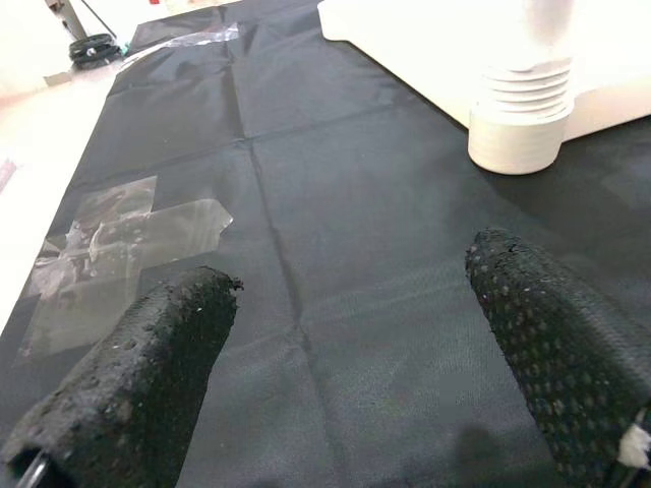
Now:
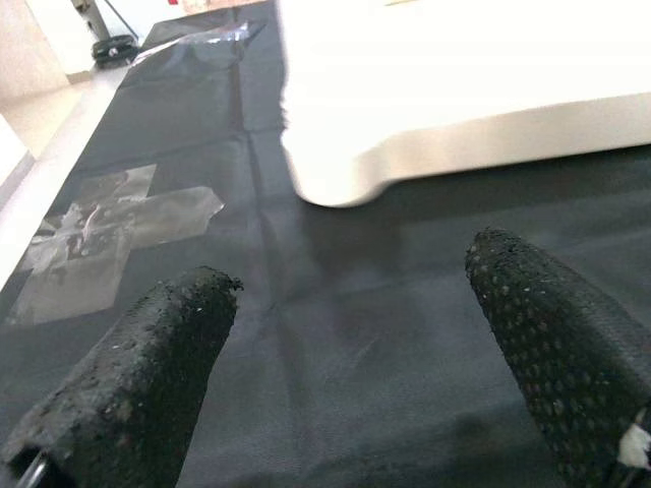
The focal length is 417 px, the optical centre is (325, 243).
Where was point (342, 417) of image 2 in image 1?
[378, 439]
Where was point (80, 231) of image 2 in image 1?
[86, 251]
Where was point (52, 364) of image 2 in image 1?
hidden
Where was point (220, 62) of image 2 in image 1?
[212, 65]
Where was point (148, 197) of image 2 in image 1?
[152, 212]
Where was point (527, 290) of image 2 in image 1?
on the gripper
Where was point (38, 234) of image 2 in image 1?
[41, 255]
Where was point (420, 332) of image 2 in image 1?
[449, 347]
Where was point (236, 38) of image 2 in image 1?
[226, 39]
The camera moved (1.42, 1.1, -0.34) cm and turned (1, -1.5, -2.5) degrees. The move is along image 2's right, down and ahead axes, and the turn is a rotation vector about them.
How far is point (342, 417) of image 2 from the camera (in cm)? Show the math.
Same point in image 1: (378, 439)
Lens distortion: small
With the camera's turn undone = (378, 439) rotated by (-1, 1.5, 2.5) degrees = (381, 451)
Parallax in x = 381 - 342 = 39 px
Pixels from centre = 381 - 325 = 56 px
Depth = (focal length × move right - pixels from centre × move ahead) / parallax = (417 × 1.42 - 56 × (-0.34)) / 39 = (592.14 - (-19.04)) / 39 = 611.18 / 39 = 15.7 cm
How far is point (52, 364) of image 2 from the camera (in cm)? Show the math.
Same point in image 1: hidden, so can't triangulate
Estimated depth ≈ 19.3 cm
